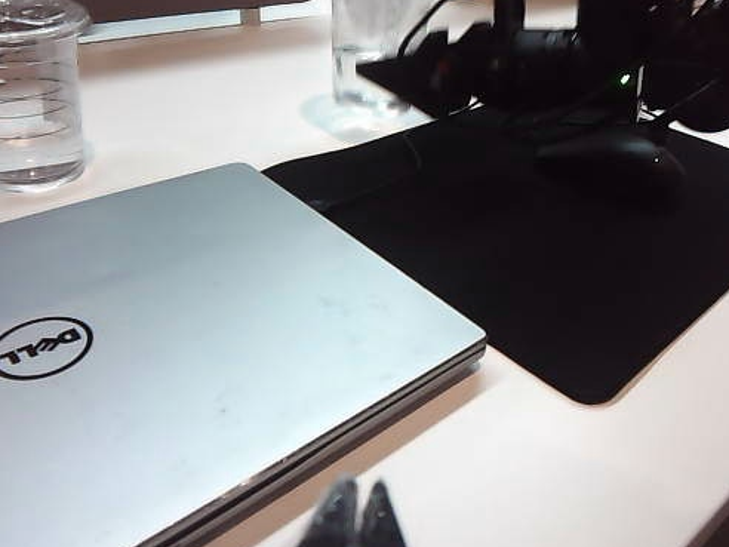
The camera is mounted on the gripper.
Is the dark mouse near 611,154 further left than the gripper is? (yes/no)

no

Is the closed silver laptop near 135,353 further left than the gripper is? (yes/no)

yes

The coffee cup near 374,3 — how far ahead of the fingertips along the approach axis? A rough figure will do.

Still 440 mm.

